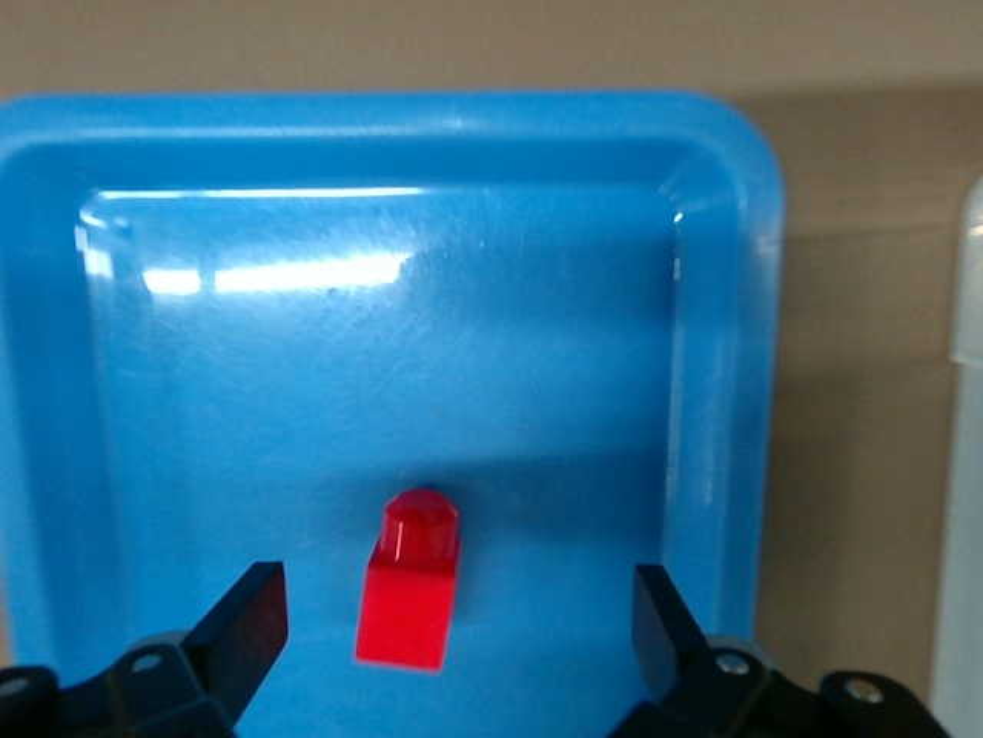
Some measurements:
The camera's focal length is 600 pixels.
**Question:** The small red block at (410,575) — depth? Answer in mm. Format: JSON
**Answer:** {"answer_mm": 199}

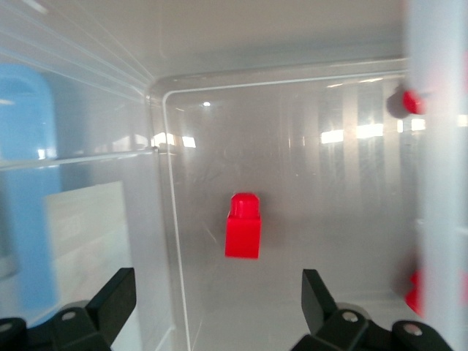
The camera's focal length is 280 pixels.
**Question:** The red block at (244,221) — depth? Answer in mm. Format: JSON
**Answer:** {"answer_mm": 252}

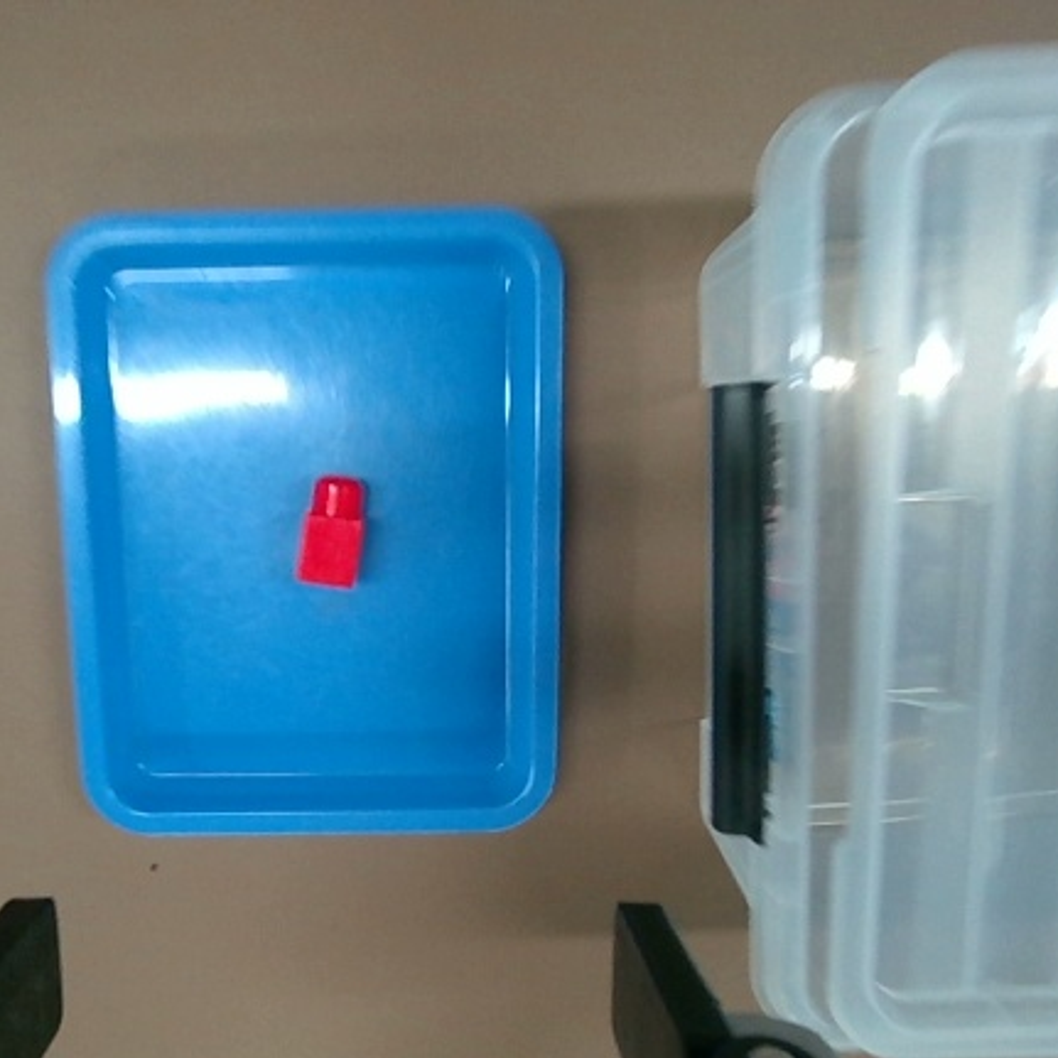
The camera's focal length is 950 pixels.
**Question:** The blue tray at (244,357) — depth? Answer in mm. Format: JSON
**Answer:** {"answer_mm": 514}

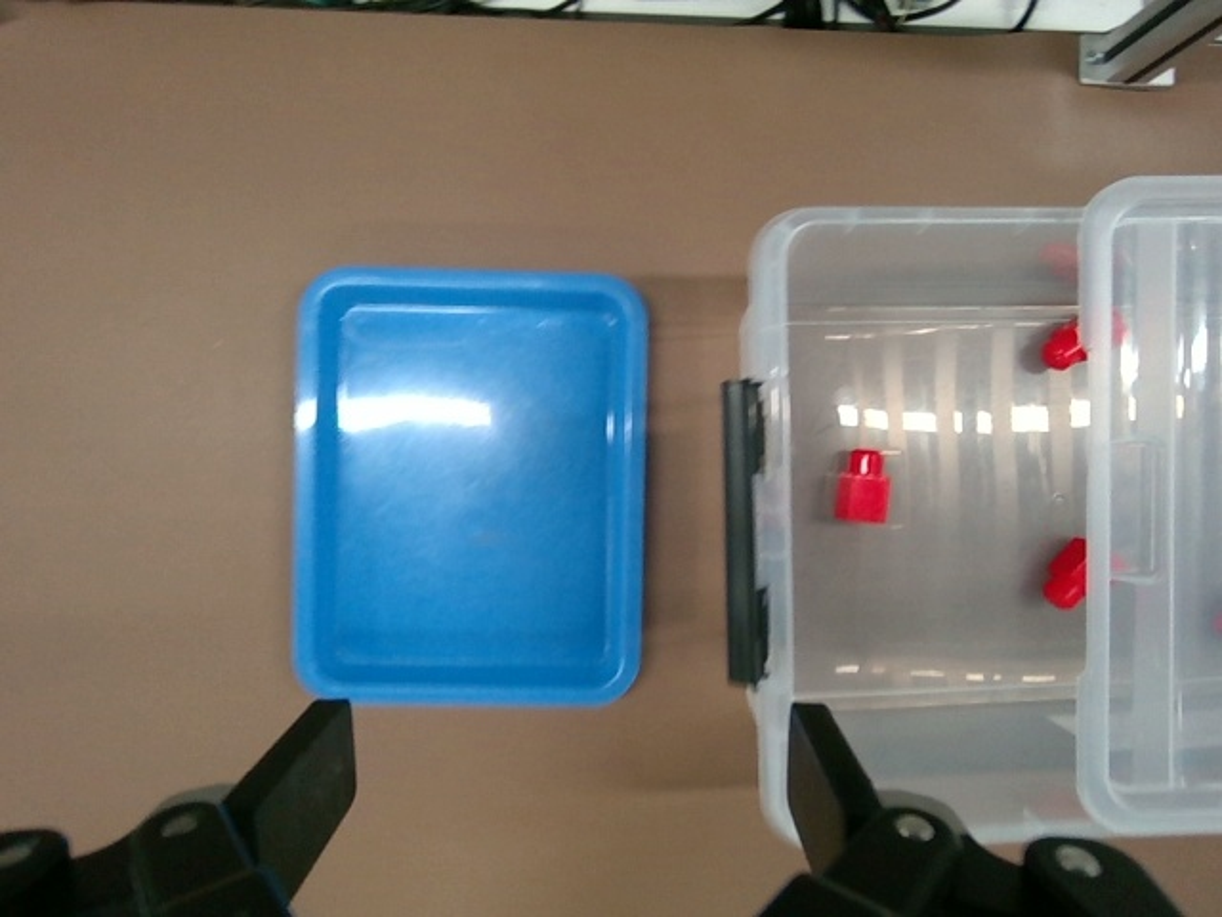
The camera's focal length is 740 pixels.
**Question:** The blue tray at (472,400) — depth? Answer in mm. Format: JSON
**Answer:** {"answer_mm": 589}

